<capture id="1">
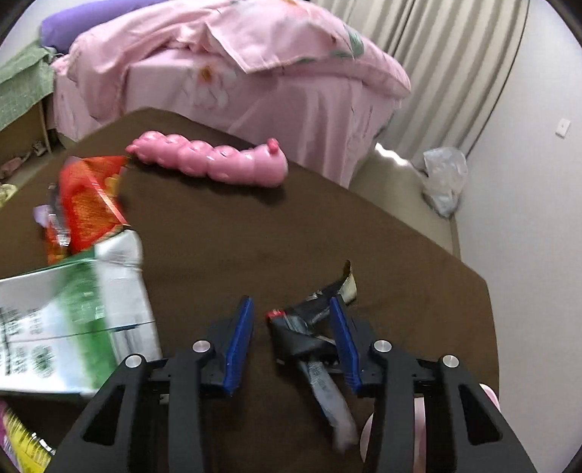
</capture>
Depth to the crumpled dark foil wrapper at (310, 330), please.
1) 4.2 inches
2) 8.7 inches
1

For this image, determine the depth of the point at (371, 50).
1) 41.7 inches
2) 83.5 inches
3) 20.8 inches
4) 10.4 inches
4

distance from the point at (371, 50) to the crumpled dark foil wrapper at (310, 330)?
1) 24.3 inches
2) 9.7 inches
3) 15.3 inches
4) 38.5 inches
3

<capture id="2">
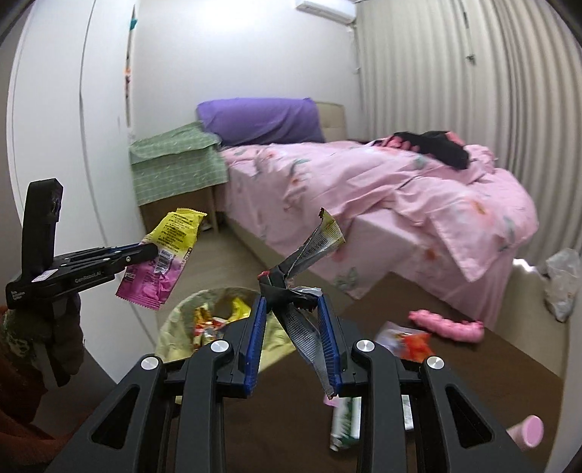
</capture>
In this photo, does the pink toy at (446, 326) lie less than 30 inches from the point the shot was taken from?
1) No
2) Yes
2

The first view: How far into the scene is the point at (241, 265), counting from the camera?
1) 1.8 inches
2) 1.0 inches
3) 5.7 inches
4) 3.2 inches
3

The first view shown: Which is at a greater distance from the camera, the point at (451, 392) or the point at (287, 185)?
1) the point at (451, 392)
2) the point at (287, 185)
2

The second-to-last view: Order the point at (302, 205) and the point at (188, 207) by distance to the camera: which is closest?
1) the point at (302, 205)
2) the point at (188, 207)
2

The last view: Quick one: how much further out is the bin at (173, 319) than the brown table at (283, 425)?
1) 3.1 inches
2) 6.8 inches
2

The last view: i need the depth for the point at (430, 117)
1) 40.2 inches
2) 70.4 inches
2

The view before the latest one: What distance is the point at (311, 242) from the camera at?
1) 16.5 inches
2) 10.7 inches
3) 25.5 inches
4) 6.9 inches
4

